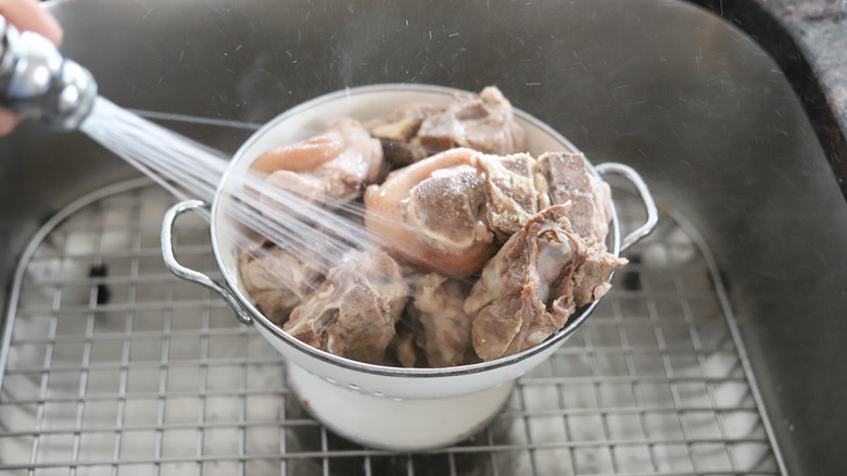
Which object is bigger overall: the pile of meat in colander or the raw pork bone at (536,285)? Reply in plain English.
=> The pile of meat in colander is bigger.
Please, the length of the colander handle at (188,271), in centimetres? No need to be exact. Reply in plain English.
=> Maybe 8 centimeters.
